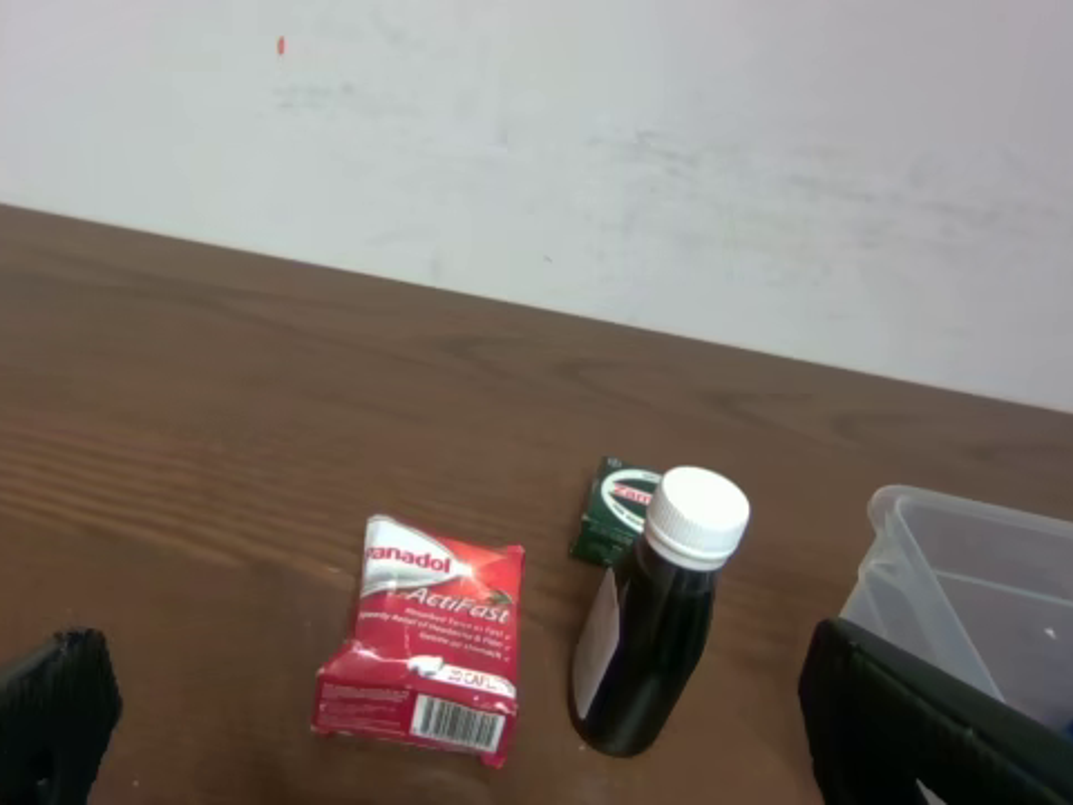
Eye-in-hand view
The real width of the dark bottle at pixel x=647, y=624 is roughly 40 mm.
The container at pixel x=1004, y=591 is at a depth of 286 mm.
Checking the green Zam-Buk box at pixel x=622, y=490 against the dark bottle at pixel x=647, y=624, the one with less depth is the dark bottle.
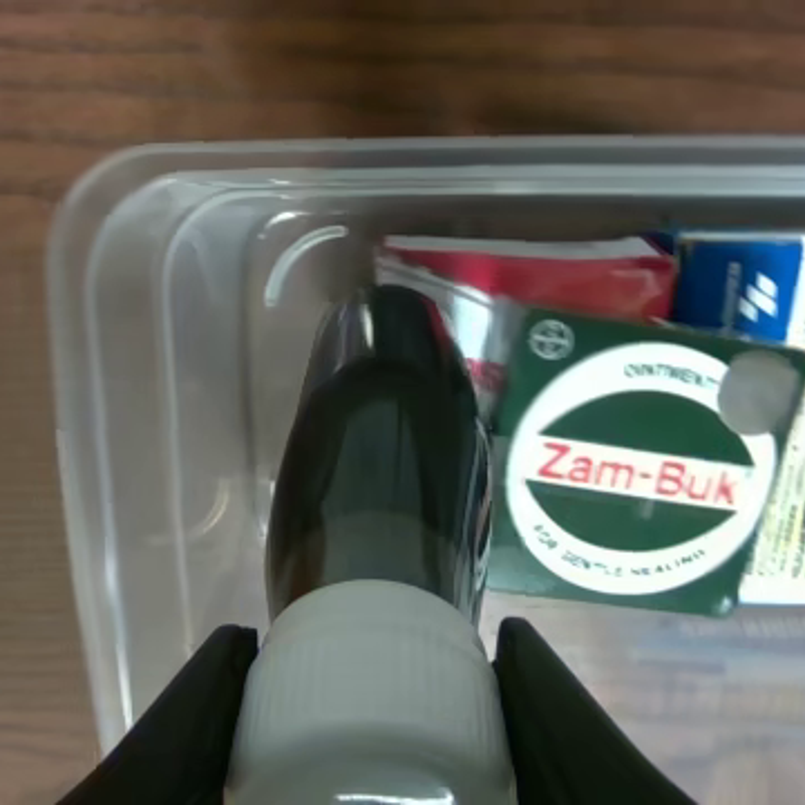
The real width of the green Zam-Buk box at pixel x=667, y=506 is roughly 59 mm.
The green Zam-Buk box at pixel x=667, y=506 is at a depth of 155 mm.
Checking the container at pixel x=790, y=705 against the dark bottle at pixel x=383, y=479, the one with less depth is the dark bottle.
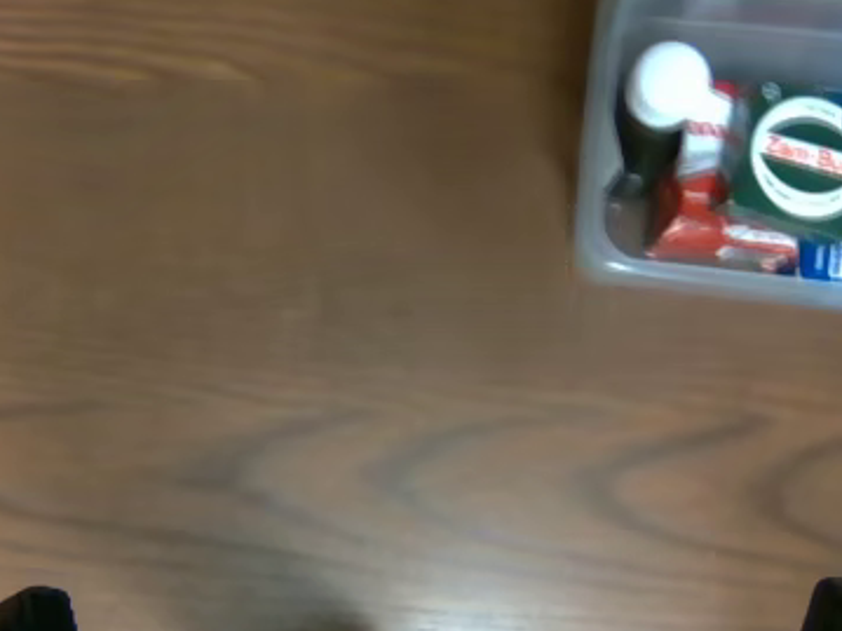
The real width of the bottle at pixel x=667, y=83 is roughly 30 mm.
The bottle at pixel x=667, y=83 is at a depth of 304 mm.
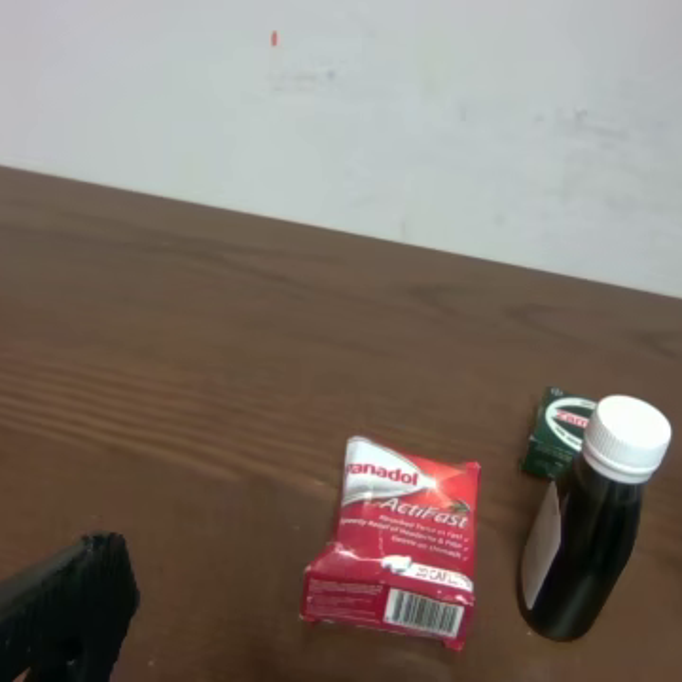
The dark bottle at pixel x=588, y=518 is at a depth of 238 mm.
